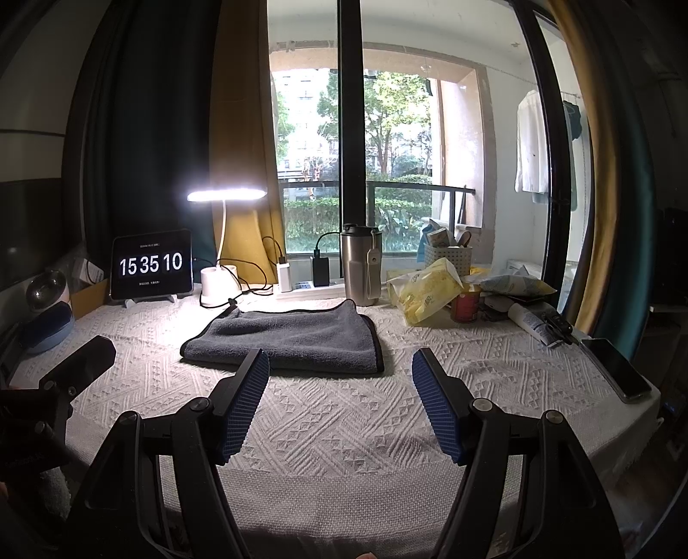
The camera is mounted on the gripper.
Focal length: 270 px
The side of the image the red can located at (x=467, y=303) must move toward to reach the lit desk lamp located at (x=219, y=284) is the left.
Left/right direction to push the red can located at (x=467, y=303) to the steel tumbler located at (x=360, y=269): left.
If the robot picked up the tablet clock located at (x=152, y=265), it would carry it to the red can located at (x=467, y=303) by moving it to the right in the frame.
